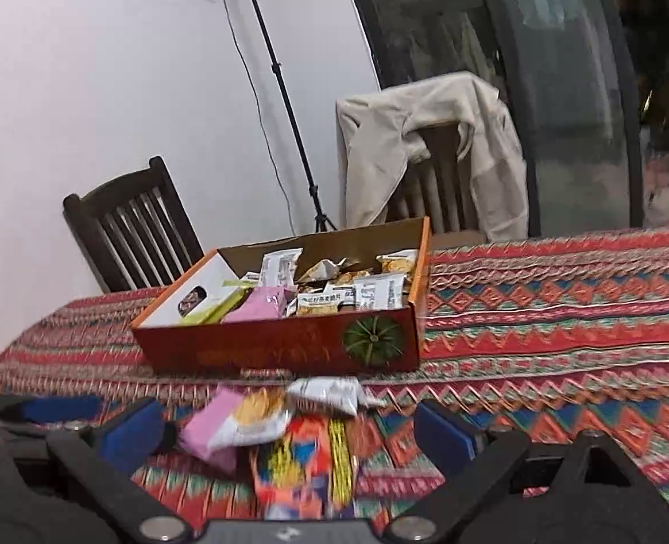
At what distance from the camera does pixel (160,274) appear, in cm? 113.0 centimetres
farther from camera: pixel (416,191) than pixel (208,303)? Write 1 for yes and 0 for no. 1
In terms of distance to the camera, which is greater: pixel (588,303) or pixel (190,370)? pixel (190,370)
Along the viewing direction, how far away is pixel (526,111), in cm? 166.2 centimetres
